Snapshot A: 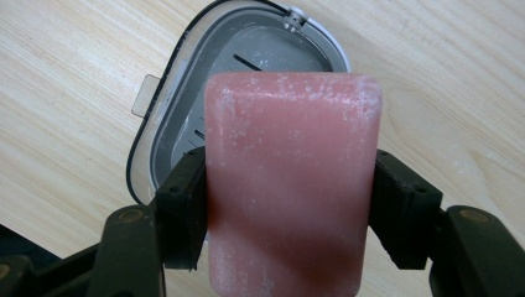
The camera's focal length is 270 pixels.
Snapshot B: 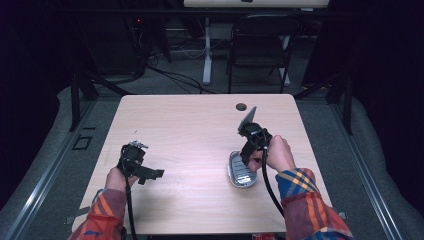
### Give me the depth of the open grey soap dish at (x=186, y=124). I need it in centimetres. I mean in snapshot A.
~16.4 cm

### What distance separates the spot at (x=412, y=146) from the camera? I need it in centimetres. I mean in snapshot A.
~18.3 cm

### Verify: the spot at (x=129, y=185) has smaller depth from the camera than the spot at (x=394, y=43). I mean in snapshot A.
no

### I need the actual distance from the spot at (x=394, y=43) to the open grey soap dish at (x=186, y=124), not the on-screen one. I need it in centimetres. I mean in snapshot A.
~13.9 cm

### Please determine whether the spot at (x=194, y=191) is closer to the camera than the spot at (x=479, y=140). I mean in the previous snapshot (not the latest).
yes

